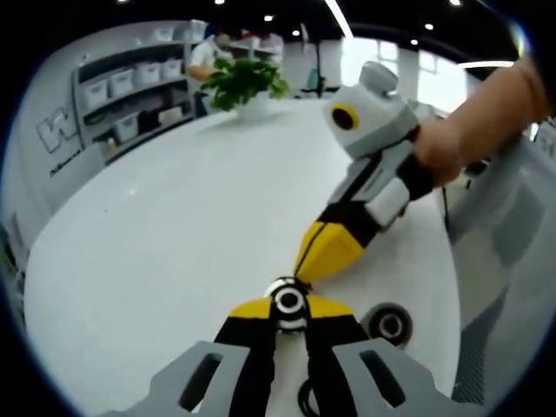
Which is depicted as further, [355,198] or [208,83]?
[208,83]

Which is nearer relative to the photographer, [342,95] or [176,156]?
[342,95]

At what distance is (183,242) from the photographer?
0.635 ft

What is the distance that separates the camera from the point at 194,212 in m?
0.238

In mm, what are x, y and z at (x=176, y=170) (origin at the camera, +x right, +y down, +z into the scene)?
(-247, -99, 365)

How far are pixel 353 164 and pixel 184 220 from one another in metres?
0.221

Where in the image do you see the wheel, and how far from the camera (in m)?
(288, 300), 0.120 m

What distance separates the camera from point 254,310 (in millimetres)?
91

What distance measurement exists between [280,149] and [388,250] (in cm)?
31.7

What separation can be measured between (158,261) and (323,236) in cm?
18.2

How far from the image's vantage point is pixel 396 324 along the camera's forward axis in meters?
0.096

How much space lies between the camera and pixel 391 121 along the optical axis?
11.0 cm

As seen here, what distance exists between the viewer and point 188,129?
784 mm

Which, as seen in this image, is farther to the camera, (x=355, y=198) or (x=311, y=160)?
(x=311, y=160)

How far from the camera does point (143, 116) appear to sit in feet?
4.581

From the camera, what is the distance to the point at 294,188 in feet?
0.884

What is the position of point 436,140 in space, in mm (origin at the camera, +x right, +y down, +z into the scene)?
(134, -65, 113)

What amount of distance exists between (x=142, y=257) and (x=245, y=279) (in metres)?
0.142
